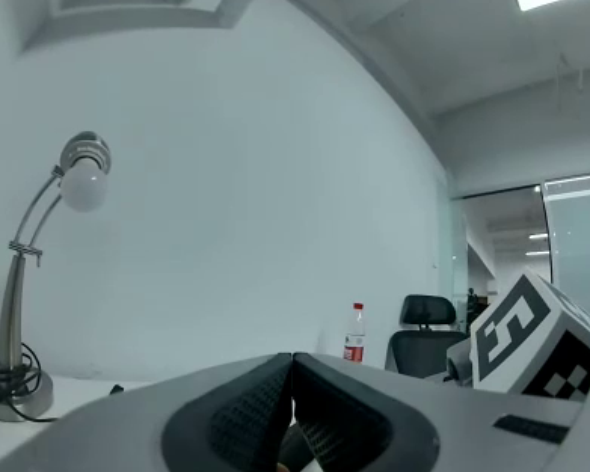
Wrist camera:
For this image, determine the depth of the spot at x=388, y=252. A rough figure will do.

43 in

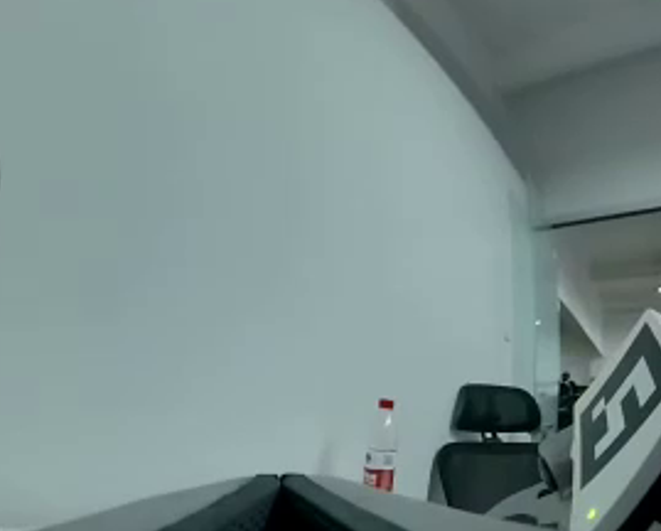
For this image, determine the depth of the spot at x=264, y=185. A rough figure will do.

28 in

